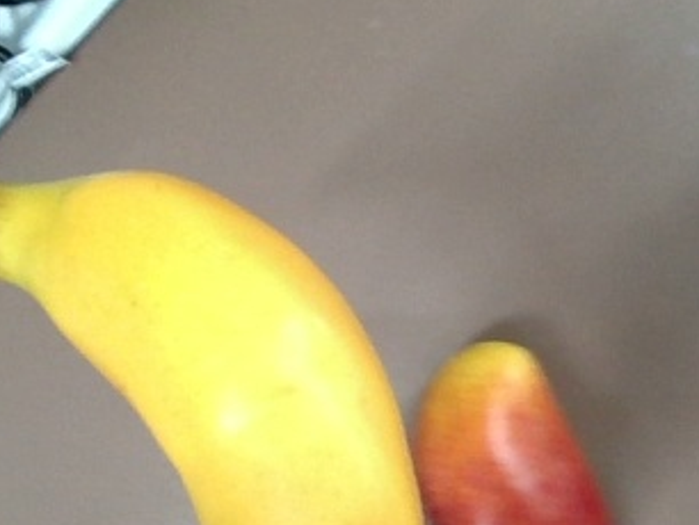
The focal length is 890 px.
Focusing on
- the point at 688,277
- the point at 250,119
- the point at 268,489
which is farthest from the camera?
the point at 250,119

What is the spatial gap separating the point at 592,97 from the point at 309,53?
120 millimetres

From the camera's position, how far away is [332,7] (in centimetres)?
38.6

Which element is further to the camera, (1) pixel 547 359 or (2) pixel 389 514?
(1) pixel 547 359

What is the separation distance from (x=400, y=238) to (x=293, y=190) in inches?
2.00

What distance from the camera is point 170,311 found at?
0.14 m

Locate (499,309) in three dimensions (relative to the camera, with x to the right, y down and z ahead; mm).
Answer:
(62, 20, 365)

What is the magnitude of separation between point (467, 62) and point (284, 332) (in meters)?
0.26

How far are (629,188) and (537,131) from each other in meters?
0.04

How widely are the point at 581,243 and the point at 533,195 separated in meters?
0.03

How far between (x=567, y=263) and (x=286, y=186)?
0.404 ft

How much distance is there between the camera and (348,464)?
0.439ft

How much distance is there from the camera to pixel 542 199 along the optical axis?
0.36 meters

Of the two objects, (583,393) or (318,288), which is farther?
(583,393)

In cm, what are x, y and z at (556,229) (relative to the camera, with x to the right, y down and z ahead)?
(8.5, -1.3, 36.2)

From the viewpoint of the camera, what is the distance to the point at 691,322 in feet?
1.15

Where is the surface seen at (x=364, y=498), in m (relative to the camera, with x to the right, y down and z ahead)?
(0.002, 0.036, 0.133)

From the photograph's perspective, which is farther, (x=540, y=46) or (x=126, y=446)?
(x=126, y=446)

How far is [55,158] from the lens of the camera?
0.41 meters

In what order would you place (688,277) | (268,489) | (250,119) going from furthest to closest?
1. (250,119)
2. (688,277)
3. (268,489)

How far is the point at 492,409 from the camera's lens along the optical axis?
316 mm

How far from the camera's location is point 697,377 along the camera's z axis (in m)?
0.35

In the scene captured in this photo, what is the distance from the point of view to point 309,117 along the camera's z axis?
1.263 ft
